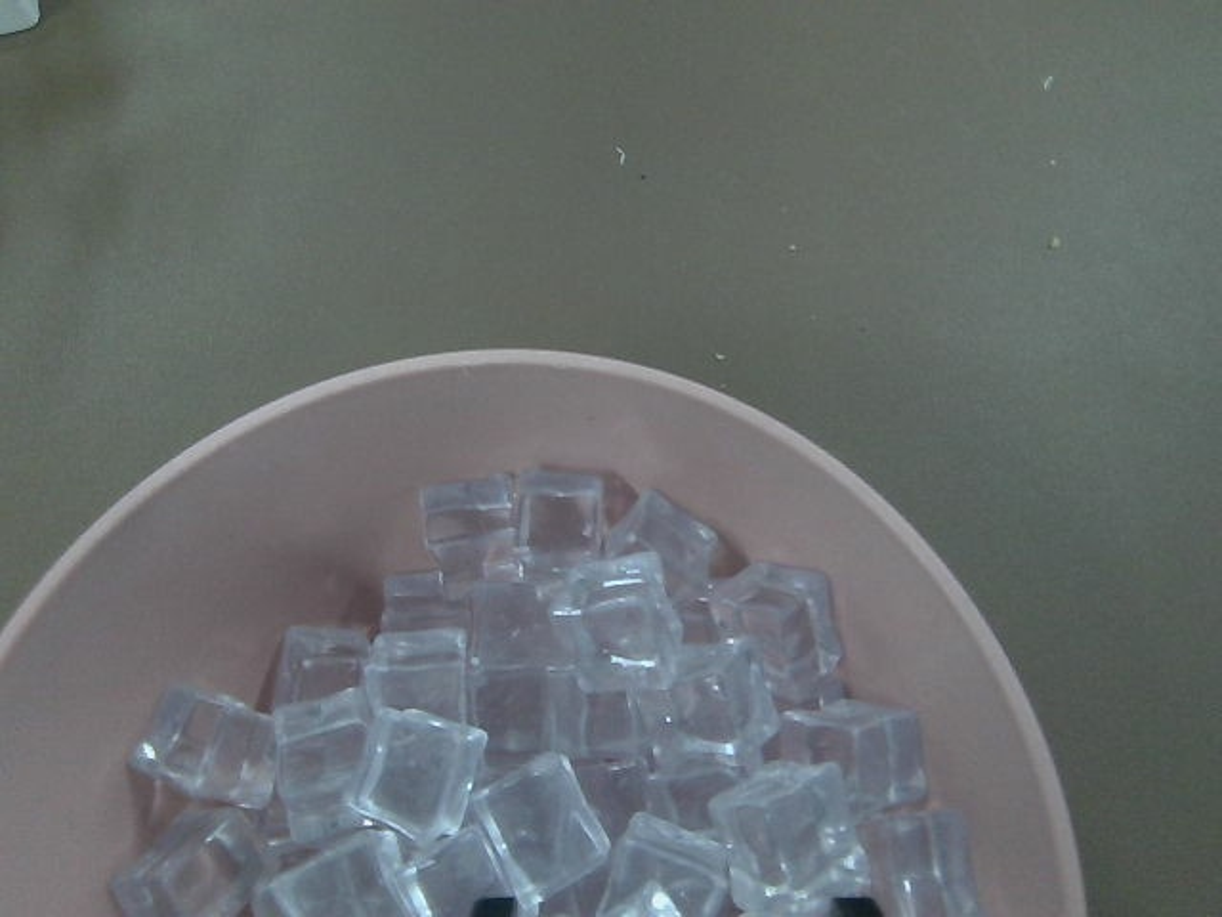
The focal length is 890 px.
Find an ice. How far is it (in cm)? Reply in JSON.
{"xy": [210, 746], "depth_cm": 19.9}
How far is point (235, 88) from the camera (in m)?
0.32
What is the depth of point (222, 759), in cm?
19.8
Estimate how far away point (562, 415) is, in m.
0.20
